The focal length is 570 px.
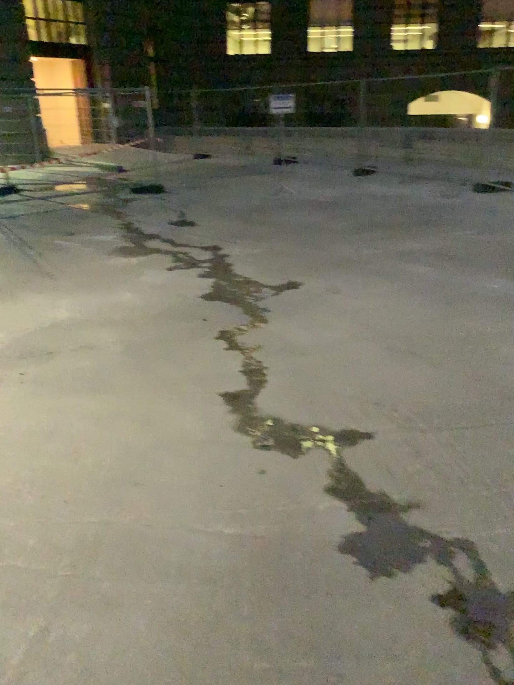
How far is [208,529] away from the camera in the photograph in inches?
83.7

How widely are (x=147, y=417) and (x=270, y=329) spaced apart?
4.69 feet

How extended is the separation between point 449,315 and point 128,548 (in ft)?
10.2

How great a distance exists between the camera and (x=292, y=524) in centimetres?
214

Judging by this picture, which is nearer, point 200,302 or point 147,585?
point 147,585

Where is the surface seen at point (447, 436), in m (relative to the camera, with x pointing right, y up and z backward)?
(0.91, -0.48, -2.71)

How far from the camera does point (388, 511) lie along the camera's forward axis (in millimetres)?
2205

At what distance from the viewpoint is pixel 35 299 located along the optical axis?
4.86m

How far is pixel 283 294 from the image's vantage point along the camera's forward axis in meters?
4.97

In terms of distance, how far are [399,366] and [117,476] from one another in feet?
6.02

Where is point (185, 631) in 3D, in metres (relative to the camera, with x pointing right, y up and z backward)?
(-0.21, -0.89, -1.71)

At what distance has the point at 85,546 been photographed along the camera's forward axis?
2.05 meters

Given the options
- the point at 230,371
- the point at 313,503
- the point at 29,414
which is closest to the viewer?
the point at 313,503

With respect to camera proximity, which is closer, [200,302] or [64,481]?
[64,481]

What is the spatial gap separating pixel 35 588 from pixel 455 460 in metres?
1.76

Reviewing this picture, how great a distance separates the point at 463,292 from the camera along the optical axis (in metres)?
4.93

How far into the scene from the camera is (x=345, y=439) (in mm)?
2715

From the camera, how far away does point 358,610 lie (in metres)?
1.77

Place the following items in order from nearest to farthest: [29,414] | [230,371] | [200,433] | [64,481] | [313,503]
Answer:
1. [313,503]
2. [64,481]
3. [200,433]
4. [29,414]
5. [230,371]

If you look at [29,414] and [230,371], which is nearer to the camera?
[29,414]

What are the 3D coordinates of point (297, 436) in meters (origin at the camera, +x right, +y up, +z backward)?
(0.20, -0.49, -2.75)

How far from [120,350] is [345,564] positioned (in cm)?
231

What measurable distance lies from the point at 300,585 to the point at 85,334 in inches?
108
